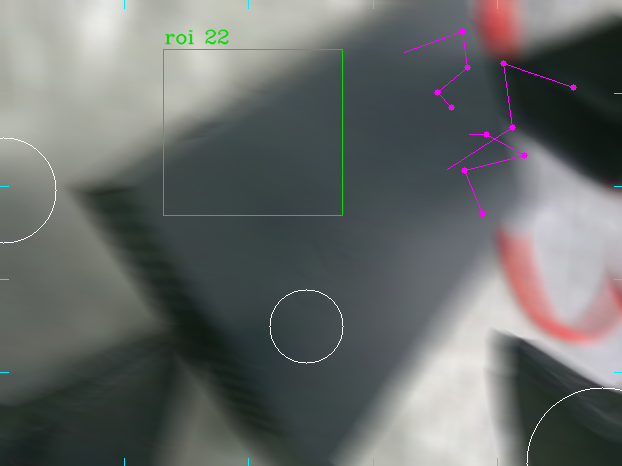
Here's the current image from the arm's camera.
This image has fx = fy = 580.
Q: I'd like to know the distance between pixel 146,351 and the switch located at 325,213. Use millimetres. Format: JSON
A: {"value_mm": 58}
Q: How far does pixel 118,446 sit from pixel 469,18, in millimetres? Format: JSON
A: {"value_mm": 183}
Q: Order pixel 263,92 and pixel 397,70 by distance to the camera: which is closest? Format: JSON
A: {"value": "pixel 263,92"}
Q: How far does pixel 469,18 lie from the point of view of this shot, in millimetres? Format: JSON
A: {"value_mm": 212}
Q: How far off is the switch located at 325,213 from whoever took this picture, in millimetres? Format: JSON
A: {"value_mm": 157}
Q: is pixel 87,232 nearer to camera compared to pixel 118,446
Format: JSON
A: {"value": false}
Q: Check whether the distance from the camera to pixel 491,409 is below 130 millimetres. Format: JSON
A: {"value": false}
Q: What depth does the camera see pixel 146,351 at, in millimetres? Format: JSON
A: {"value_mm": 127}
